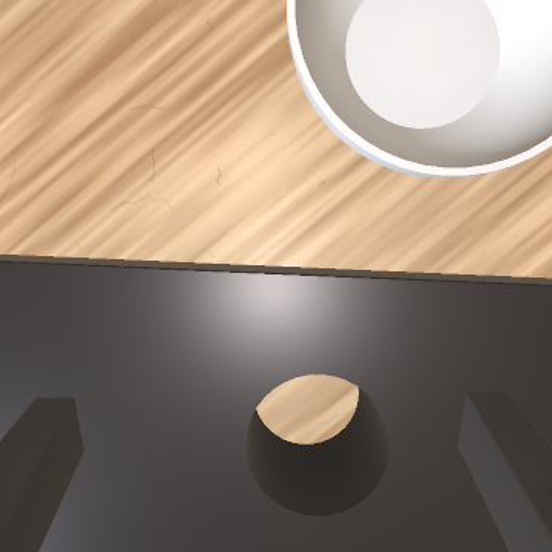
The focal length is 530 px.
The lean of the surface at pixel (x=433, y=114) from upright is 90°.
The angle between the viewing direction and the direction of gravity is 3°.
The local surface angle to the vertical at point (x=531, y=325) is 90°.
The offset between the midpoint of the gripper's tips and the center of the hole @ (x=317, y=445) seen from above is 23mm.
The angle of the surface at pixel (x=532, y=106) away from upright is 34°.
